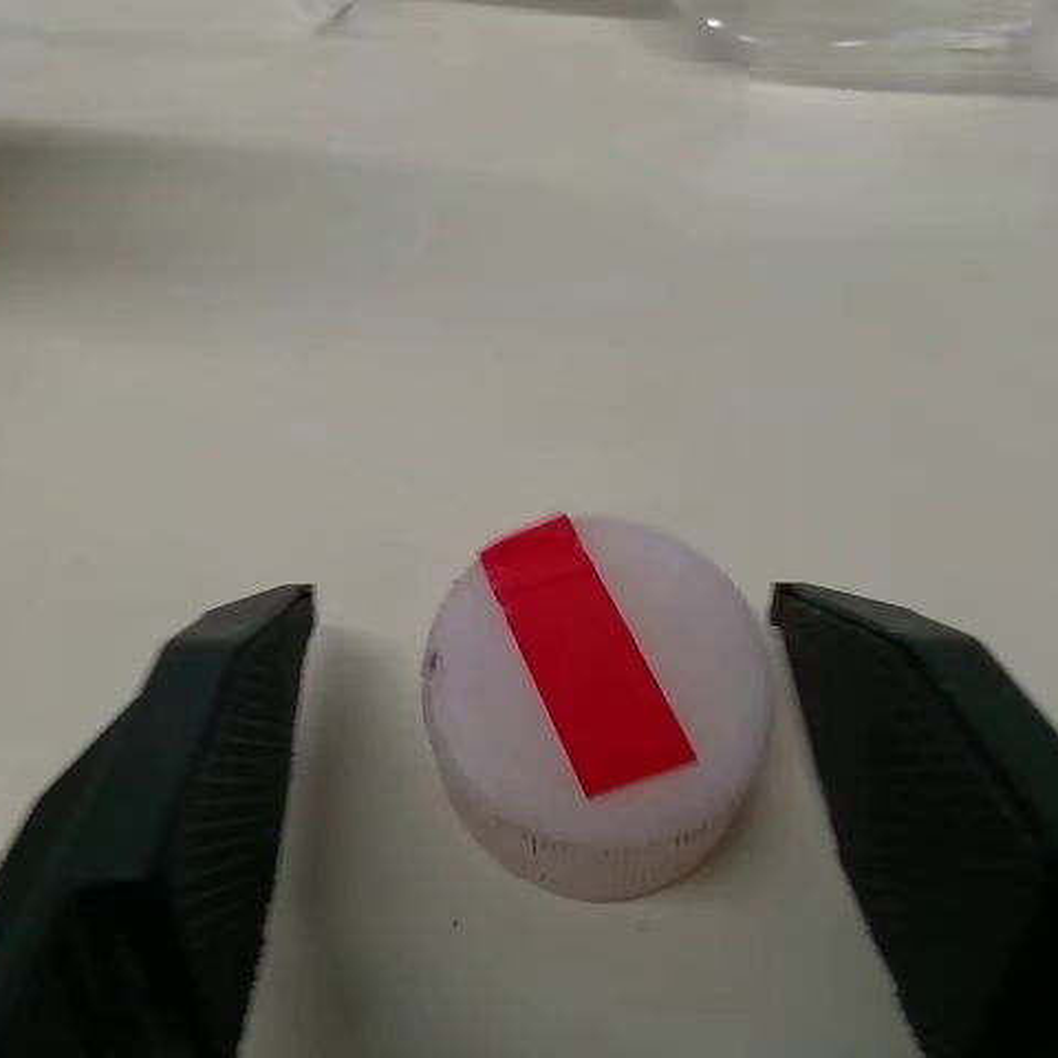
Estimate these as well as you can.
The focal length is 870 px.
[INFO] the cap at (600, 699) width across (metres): 0.03
